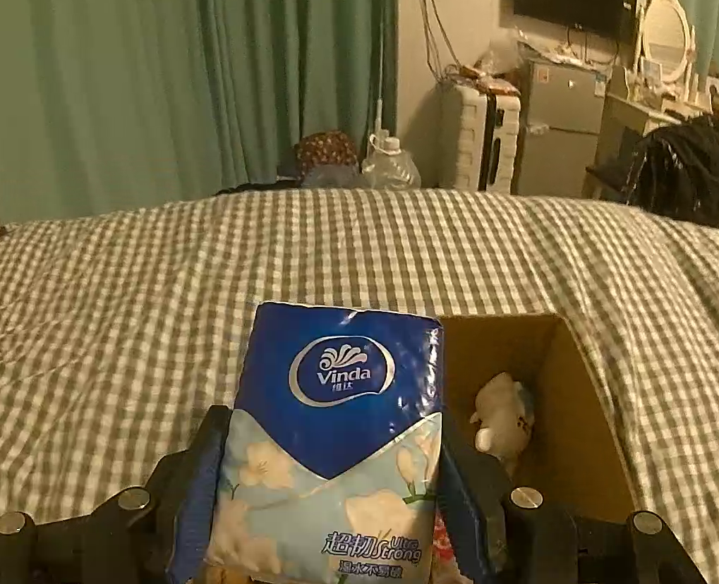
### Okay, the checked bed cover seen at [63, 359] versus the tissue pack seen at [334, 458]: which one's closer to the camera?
The tissue pack

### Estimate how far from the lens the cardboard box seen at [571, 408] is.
26.9 cm

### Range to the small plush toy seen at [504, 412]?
30.4 cm

